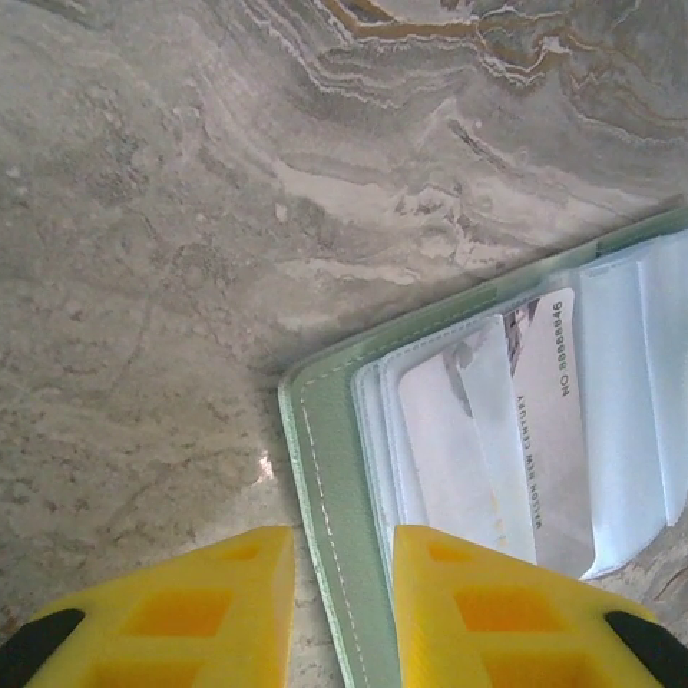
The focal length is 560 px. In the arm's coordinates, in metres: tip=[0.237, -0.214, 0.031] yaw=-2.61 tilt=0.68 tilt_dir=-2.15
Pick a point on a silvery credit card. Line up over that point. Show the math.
Silvery credit card: pixel (555, 416)
Going straight down, the gripper lands at: (281, 511)
Gap right in the picture ≈ 0.073 m
Gap up in the picture ≈ 0.009 m
Picture right, in the arm's axes = (cos(yaw), sin(yaw)) = (cos(-2.61), sin(-2.61)) = (-0.862, -0.507)
Picture up, in the arm's axes = (-sin(yaw), cos(yaw)) = (0.507, -0.862)
Move = gap right × picture right + gap up × picture up = 0.073 × (-0.862, -0.507) + 0.009 × (0.507, -0.862) = (-0.058, -0.045) m
Goal = tip + move = (0.237, -0.214) + (-0.058, -0.045) = (0.179, -0.259) m
Length of the move = √((-0.058)² + (-0.045)²) = 0.073 m
Lined up already (within 0.02 m)? 0.073 ≥ 0.02, so no
